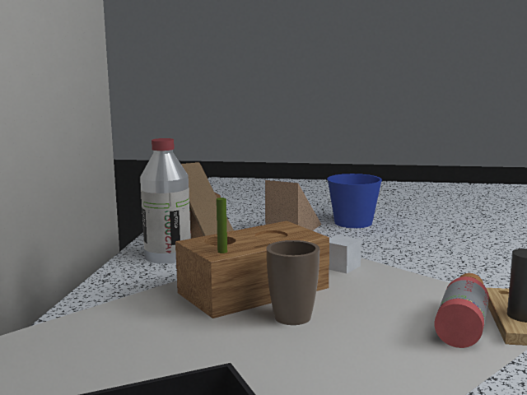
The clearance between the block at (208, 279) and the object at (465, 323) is 14.3 centimetres.
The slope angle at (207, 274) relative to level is 90°.
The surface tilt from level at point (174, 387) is 90°.
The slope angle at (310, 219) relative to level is 90°.
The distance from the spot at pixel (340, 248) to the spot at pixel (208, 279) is 21.1 centimetres.
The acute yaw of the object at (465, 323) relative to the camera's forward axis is 23°.
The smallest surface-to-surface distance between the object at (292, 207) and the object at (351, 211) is 2.2 centimetres.
